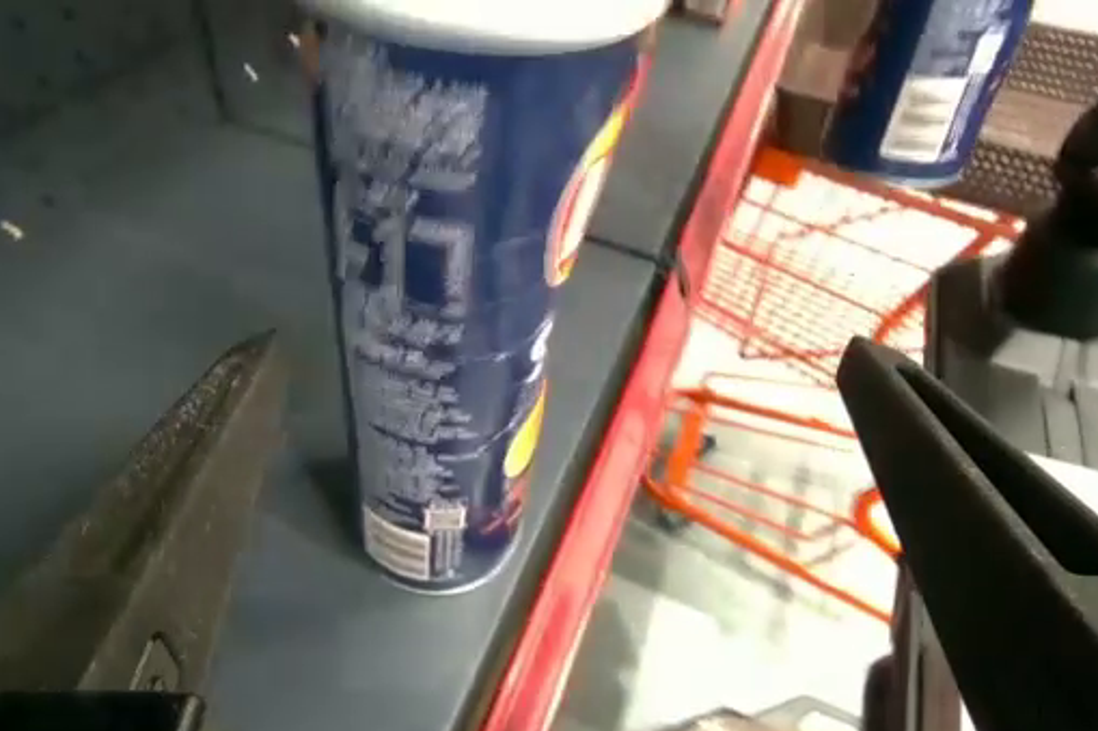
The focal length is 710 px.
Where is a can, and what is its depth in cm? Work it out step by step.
Location: (937, 44)
Endpoints: (856, 50), (989, 106)
Span in pixels = √((989 − 856)² + (106 − 50)²) = 144 px
Actual span ≈ 7.0 cm
Depth = focal length × actual span / span in pixels = 710 × 7.0 / 144 = 34.5 cm
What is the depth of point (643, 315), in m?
0.36
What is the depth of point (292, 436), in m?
0.29
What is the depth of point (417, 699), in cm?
22.8
